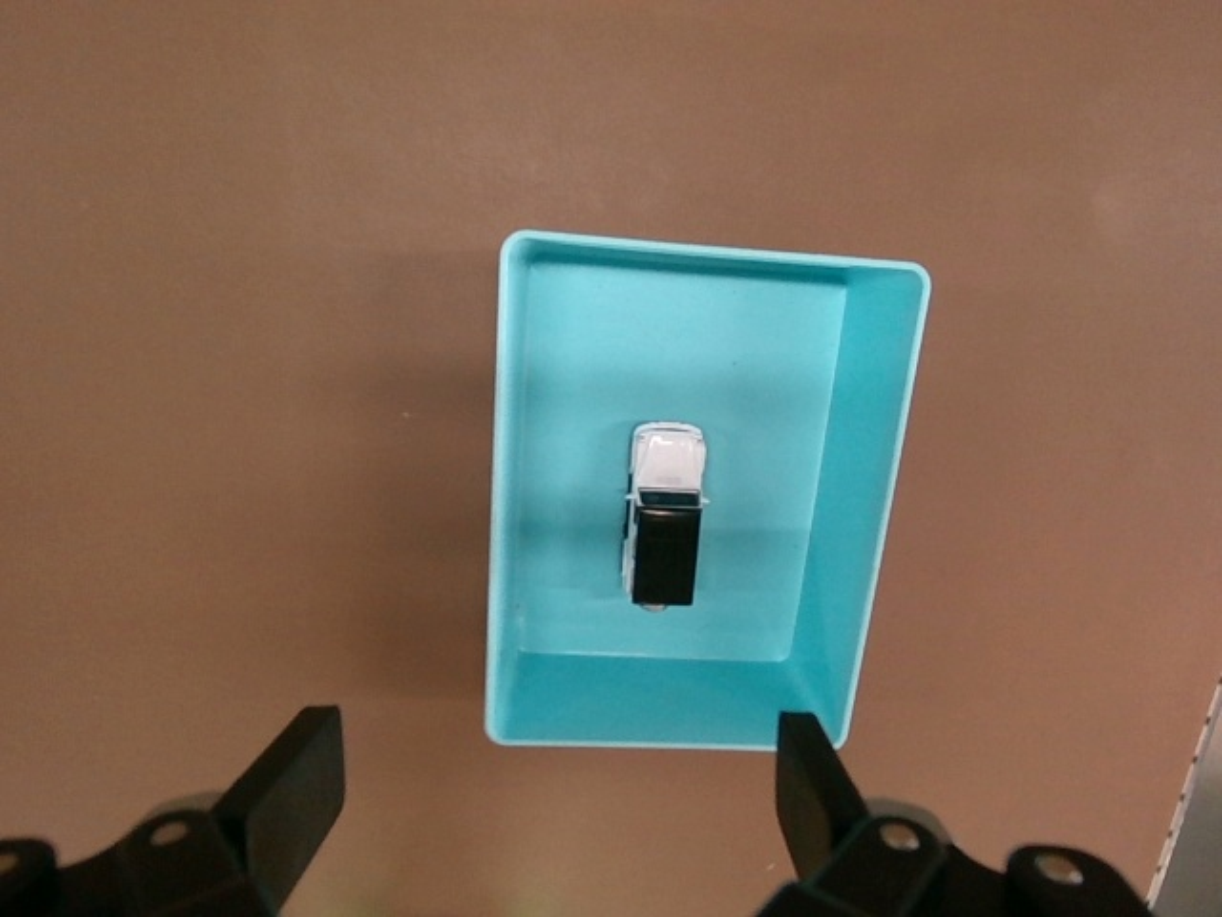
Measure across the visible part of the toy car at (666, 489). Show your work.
Physical span ≈ 12.9 cm
Edge pixels: (657, 610), (672, 422)
Span in pixels = √((672 - 657)² + (610 - 422)²) = 189 px
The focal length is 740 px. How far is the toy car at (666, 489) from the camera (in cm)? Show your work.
Distance = focal length · physical span / span in pixels = 740 · 12.9 / 189 = 50.5 cm
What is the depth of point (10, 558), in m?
0.528
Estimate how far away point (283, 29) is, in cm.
44.9
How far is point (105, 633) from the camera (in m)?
0.548
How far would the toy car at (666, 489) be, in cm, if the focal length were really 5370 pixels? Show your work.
Distance = focal length · physical span / span in pixels = 5370 · 12.9 / 189 = 366.5 cm
